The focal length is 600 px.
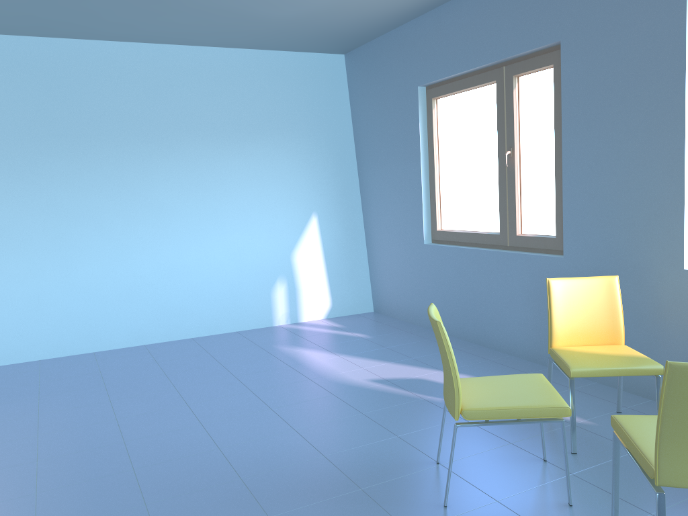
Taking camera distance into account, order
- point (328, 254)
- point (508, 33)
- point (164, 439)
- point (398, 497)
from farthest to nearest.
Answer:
point (328, 254), point (508, 33), point (164, 439), point (398, 497)

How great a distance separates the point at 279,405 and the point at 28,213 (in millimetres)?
2626

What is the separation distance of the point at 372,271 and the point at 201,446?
3.12 meters

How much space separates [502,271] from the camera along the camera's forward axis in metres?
4.08

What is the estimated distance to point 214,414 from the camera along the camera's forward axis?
3286 millimetres

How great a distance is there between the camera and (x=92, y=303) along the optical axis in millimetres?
4770

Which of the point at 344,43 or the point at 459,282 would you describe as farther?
the point at 344,43

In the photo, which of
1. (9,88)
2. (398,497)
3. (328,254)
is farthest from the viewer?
(328,254)

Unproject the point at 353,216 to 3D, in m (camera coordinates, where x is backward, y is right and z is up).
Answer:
(-5.76, 0.09, 0.40)

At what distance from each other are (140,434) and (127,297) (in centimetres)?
204

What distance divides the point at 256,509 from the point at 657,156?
98.3 inches

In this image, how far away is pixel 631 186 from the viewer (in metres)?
3.12

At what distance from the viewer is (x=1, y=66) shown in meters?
4.51

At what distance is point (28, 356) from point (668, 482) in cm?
448

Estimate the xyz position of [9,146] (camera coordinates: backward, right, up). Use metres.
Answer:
(-4.50, -2.53, 0.85)

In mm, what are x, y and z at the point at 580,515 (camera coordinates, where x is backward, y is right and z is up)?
(-2105, 837, -910)

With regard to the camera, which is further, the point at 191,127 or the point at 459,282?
the point at 191,127

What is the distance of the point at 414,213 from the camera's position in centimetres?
498

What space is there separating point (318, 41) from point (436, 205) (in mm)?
1827

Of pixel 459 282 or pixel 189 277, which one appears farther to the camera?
pixel 189 277

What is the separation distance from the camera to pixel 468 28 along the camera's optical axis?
4.15 m

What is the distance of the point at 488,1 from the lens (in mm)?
3946

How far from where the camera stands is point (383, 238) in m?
5.48
